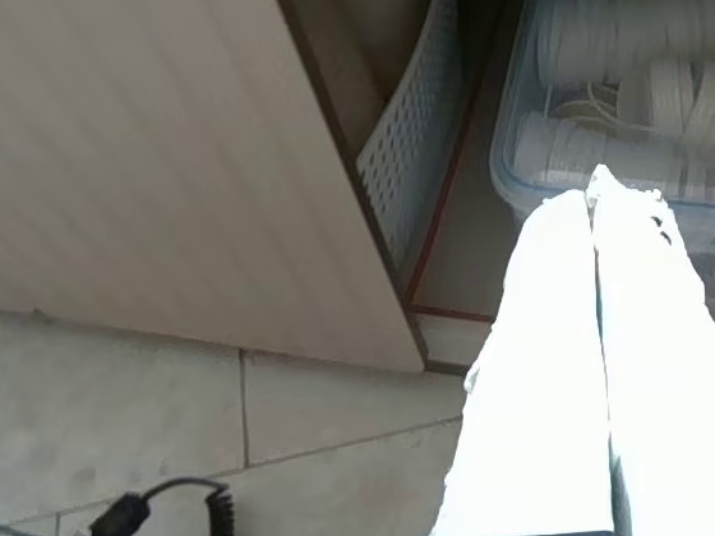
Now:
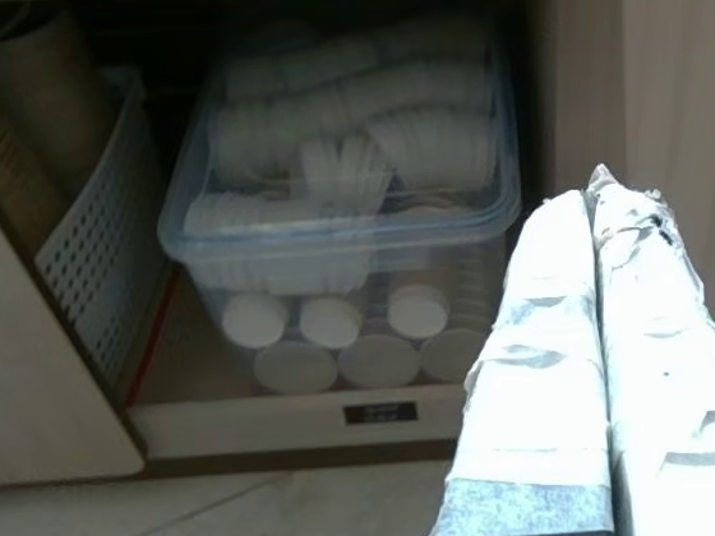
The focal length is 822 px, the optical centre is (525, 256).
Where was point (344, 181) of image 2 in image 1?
[696, 125]
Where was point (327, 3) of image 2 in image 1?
out of view
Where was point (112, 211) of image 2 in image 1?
[420, 99]
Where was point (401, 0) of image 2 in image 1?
out of view
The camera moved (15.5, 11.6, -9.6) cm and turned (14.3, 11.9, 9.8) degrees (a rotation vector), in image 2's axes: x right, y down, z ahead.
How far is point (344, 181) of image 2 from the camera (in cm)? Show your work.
Match in image 1: (696, 125)
Lens distortion: small
With the camera's turn undone = (696, 125) rotated by (-14.3, -11.9, -9.8) degrees = (515, 320)
Disparity in x = 515 - 344 = 171 px
Pixels from centre = 515 - 525 = -10 px
Depth = (focal length * move right - pixels from centre * move ahead) / disparity = (822 * 15.5 - (-10) * (-9.6)) / 171 = (12741 - 96) / 171 = 12645 / 171 = 73.9 cm
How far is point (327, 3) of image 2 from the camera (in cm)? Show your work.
Match in image 1: out of view, so can't triangulate
Estimated depth: about 96.5 cm
